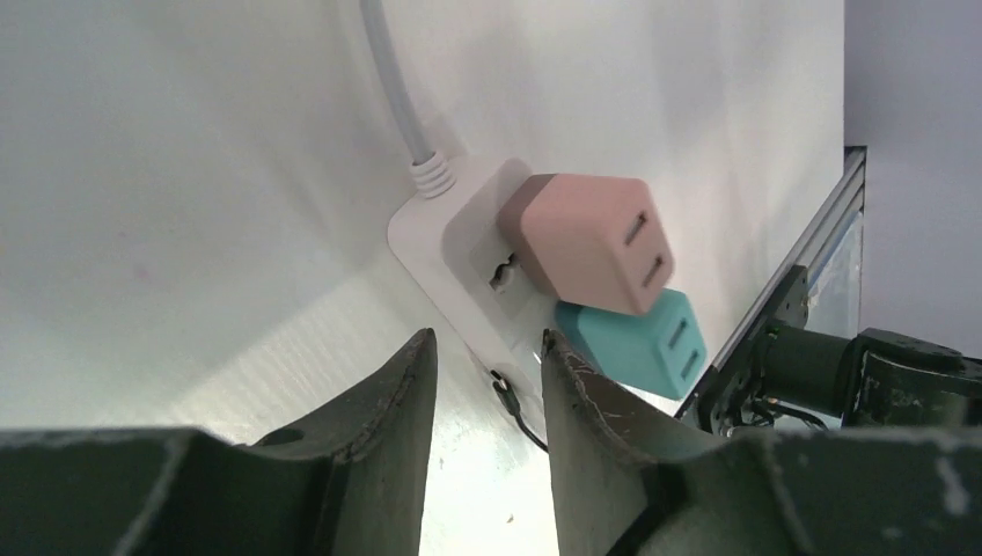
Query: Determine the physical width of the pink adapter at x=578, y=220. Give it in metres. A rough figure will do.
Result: roughly 0.05 m
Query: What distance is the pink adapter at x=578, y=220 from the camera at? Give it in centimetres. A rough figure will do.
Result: roughly 14 cm
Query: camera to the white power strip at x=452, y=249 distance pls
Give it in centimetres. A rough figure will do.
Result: roughly 16 cm
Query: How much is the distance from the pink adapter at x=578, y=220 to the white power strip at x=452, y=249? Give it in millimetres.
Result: roughly 41 mm
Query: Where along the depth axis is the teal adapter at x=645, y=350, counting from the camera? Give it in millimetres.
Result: roughly 168 mm
